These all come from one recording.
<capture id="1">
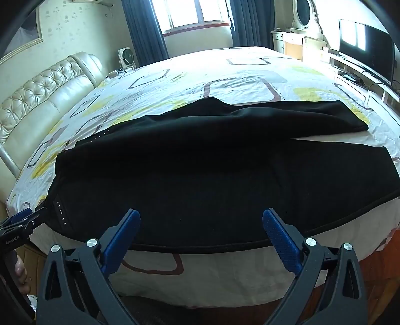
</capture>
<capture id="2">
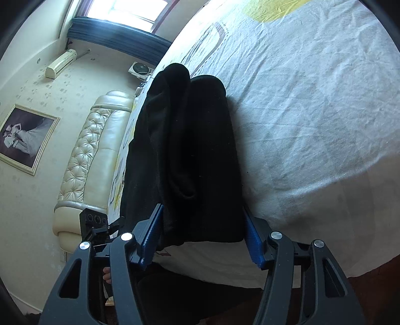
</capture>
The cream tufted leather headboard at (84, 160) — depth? 1185mm.
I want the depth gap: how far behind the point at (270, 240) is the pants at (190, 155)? 54mm.
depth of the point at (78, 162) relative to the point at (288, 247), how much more 1082mm.
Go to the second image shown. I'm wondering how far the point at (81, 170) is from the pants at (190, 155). 1523mm.
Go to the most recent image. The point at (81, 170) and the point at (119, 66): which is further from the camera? The point at (119, 66).
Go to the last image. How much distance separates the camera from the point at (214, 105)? 128mm.
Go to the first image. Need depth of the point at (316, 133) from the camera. 227mm.
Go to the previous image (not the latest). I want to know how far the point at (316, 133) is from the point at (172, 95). 421mm.
